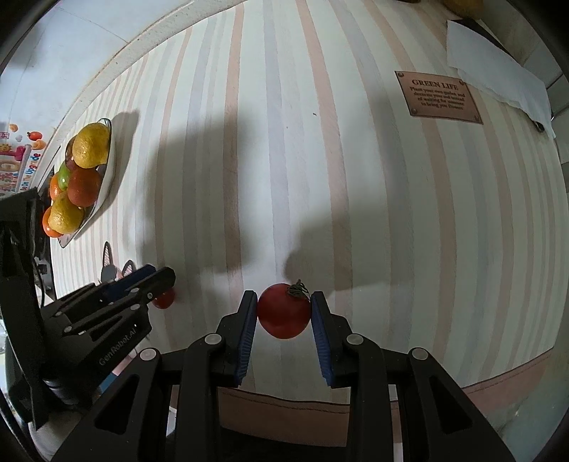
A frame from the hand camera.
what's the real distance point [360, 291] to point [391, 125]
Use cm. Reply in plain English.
12.3 cm
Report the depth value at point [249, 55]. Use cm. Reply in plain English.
Maybe 16.1 cm.
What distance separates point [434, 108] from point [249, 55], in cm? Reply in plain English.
Close to 17.8 cm.
